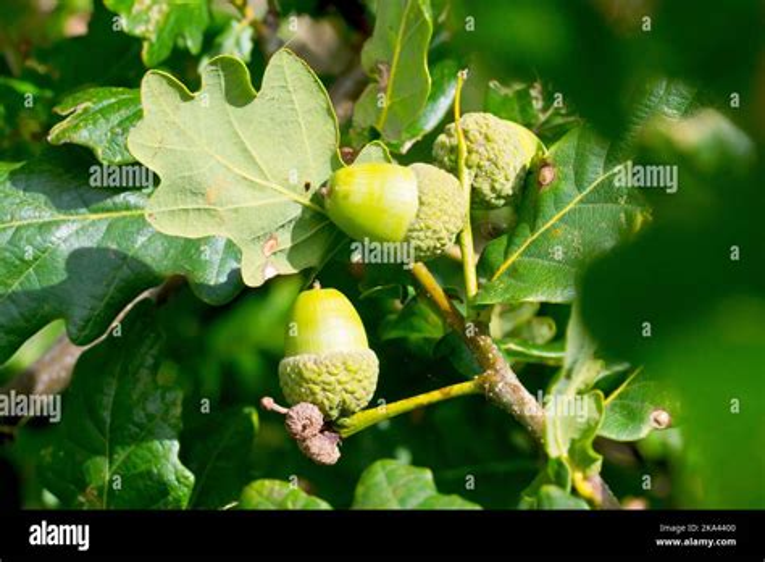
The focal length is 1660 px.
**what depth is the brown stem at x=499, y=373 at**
31.3 centimeters

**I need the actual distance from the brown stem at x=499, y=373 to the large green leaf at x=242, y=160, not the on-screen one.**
6.4 centimeters

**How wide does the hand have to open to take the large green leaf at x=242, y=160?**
4.1 centimeters

